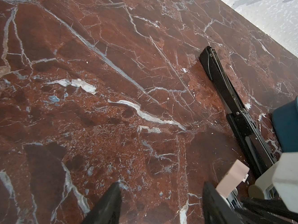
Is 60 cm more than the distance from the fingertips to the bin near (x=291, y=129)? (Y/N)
Y

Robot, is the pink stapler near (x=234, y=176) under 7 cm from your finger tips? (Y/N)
N

